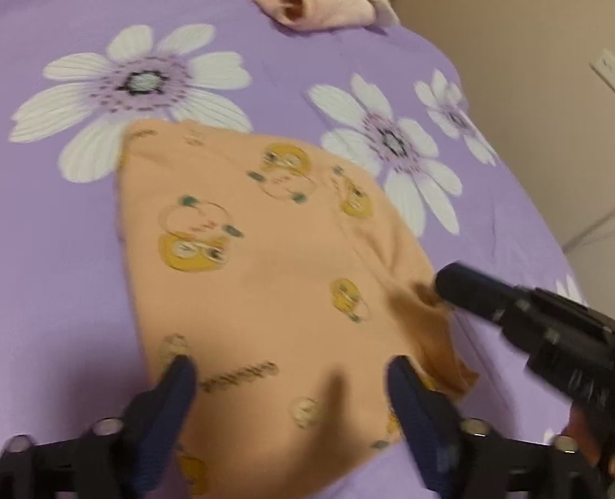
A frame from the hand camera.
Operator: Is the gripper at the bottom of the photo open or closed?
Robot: The gripper is open.
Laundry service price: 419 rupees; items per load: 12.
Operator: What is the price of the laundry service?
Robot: The laundry service costs 419 rupees.
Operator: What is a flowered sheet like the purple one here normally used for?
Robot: It is normally used to cover a bed or mattress.
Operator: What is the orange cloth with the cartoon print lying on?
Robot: It is lying on a purple sheet with white flowers.
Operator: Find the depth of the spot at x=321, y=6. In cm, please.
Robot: Approx. 38.0 centimeters
